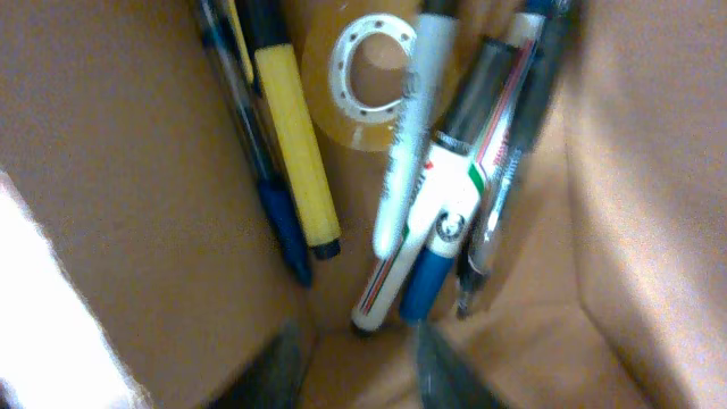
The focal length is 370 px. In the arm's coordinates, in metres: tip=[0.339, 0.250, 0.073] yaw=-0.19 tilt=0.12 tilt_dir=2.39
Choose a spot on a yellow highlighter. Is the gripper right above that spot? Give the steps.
Yellow highlighter: pixel (319, 202)
Where the gripper would land: (378, 220)
Offset right in the picture ~ -0.021 m
Offset up in the picture ~ 0.015 m
Picture right, in the arm's axes = (cos(yaw), sin(yaw)) = (cos(-0.19), sin(-0.19)) = (0.982, -0.189)
Picture up, in the arm's axes = (-sin(yaw), cos(yaw)) = (0.189, 0.982)
Move = offset right * picture right + offset up * picture up = -0.021 * (0.982, -0.189) + 0.015 * (0.189, 0.982) = (-0.018, 0.019) m
Target = tip + move = (0.339, 0.250) + (-0.018, 0.019) = (0.321, 0.269) m
Distance to move = sqrt((-0.018)**2 + 0.019**2) = 0.026 m
Lined up (within 0.02 m)? 0.026 >= 0.02, so no
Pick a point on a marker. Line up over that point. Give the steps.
Marker: pixel (483, 83)
Where the gripper would land: (378, 220)
Offset right in the picture ~ 0.036 m
Offset up in the picture ~ 0.060 m
Picture right, in the arm's axes = (cos(yaw), sin(yaw)) = (cos(-0.19), sin(-0.19)) = (0.982, -0.189)
Picture up, in the arm's axes = (-sin(yaw), cos(yaw)) = (0.189, 0.982)
Move = offset right * picture right + offset up * picture up = 0.036 * (0.982, -0.189) + 0.060 * (0.189, 0.982) = (0.047, 0.052) m
Target = tip + move = (0.339, 0.250) + (0.047, 0.052) = (0.386, 0.302) m
Distance to move = sqrt(0.047**2 + 0.052**2) = 0.070 m
Lined up to begin with (within 0.02 m)? 0.070 >= 0.02, so no
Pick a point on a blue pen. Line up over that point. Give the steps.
Blue pen: pixel (218, 38)
Where the gripper would land: (378, 220)
Offset right in the picture ~ -0.060 m
Offset up in the picture ~ 0.075 m
Picture right, in the arm's axes = (cos(yaw), sin(yaw)) = (cos(-0.19), sin(-0.19)) = (0.982, -0.189)
Picture up, in the arm's axes = (-sin(yaw), cos(yaw)) = (0.189, 0.982)
Move = offset right * picture right + offset up * picture up = -0.060 * (0.982, -0.189) + 0.075 * (0.189, 0.982) = (-0.045, 0.085) m
Target = tip + move = (0.339, 0.250) + (-0.045, 0.085) = (0.294, 0.335) m
Distance to move = sqrt((-0.045)**2 + 0.085**2) = 0.096 m
Lined up to begin with (within 0.02 m)? 0.096 >= 0.02, so no
